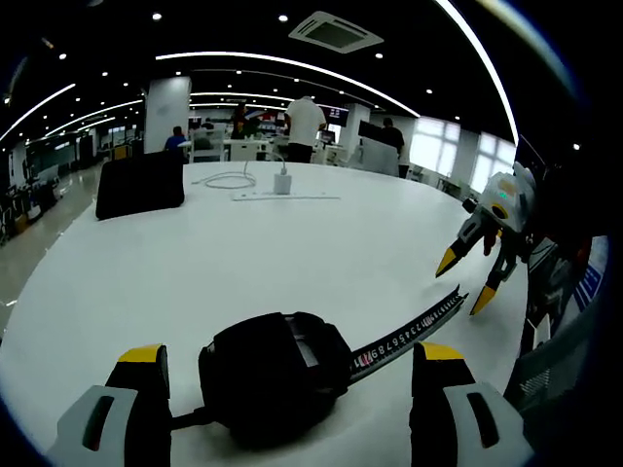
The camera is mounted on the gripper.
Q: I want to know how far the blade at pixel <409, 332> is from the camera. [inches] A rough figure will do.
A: 7 inches
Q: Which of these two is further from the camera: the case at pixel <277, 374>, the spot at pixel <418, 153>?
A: The spot at pixel <418, 153>
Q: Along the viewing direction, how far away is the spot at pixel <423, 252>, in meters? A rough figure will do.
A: 0.36 meters
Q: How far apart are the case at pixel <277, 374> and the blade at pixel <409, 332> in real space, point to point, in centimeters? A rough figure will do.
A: 16 centimeters
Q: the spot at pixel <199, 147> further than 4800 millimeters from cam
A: No
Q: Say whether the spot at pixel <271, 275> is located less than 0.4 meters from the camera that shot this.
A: Yes
